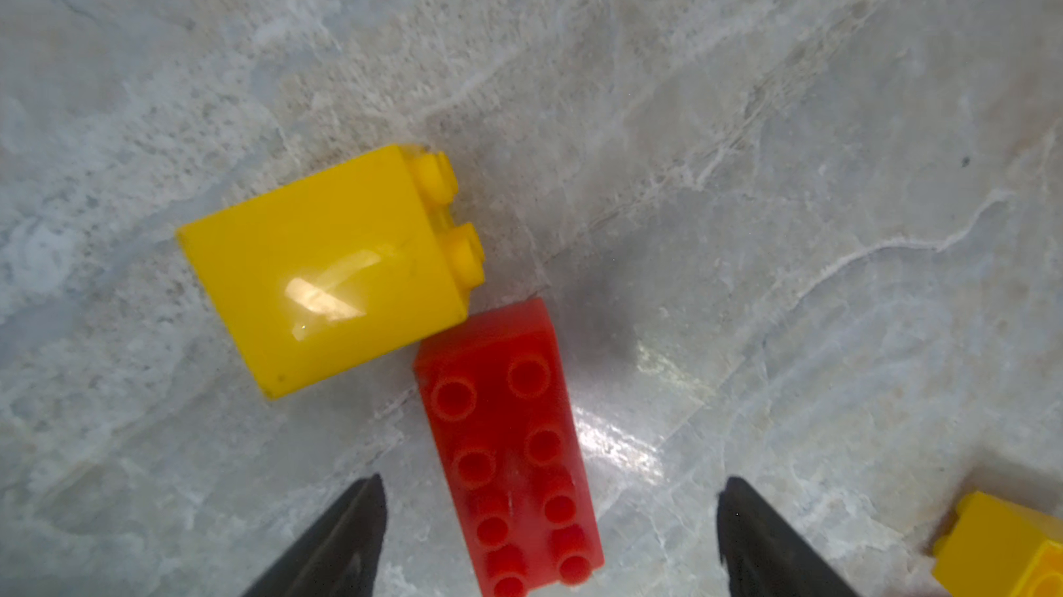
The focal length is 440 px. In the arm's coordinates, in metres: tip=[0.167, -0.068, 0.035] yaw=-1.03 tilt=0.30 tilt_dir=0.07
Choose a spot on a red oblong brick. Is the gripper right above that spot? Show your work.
Red oblong brick: at (497, 412)
Going straight down, the gripper lands at: (541, 476)
Offset right in the picture ≈ -0.010 m
Offset up in the picture ≈ 0.016 m
Picture right, in the arm's axes = (cos(yaw), sin(yaw)) = (cos(-1.03), sin(-1.03)) = (0.515, -0.857)
Picture up, in the arm's axes = (-sin(yaw), cos(yaw)) = (0.857, 0.515)
Move = offset right × picture right + offset up × picture up = -0.010 × (0.515, -0.857) + 0.016 × (0.857, 0.515) = (0.009, 0.017) m
Goal = tip + move = (0.167, -0.068) + (0.009, 0.017) = (0.176, -0.051) m
Distance to move = √(0.009² + 0.017²) = 0.019 m
Lined up (within 0.02 m)? 0.019 < 0.02, so yes
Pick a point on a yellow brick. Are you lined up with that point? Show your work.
Yellow brick: at (333, 268)
Going straight down, the gripper lands at: (541, 476)
Offset right in the picture ≈ -0.037 m
Offset up in the picture ≈ 0.050 m
Picture right, in the arm's axes = (cos(yaw), sin(yaw)) = (cos(-1.03), sin(-1.03)) = (0.515, -0.857)
Picture up, in the arm's axes = (-sin(yaw), cos(yaw)) = (0.857, 0.515)
Move = offset right × picture right + offset up × picture up = -0.037 × (0.515, -0.857) + 0.050 × (0.857, 0.515) = (0.024, 0.057) m
Goal = tip + move = (0.167, -0.068) + (0.024, 0.057) = (0.191, -0.011) m
Distance to move = √(0.024² + 0.057²) = 0.062 m
Lined up (within 0.02 m)? 0.062 ≥ 0.02, so no
